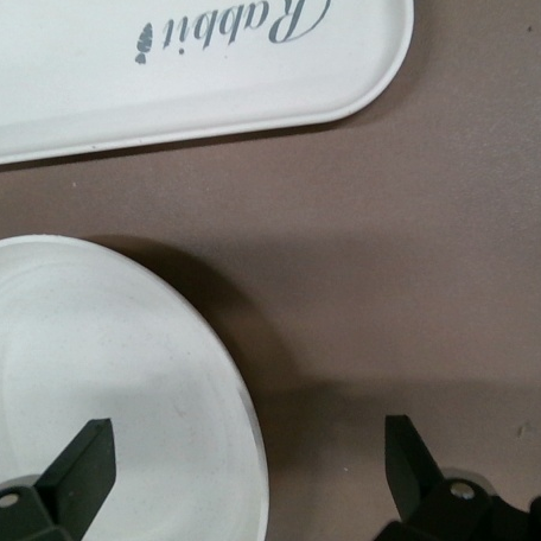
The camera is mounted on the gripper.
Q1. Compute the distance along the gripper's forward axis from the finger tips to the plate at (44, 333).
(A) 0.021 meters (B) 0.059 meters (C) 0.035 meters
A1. (B)

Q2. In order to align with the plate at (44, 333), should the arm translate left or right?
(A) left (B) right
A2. (A)

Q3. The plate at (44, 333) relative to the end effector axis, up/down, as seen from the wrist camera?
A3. 0.017 meters up

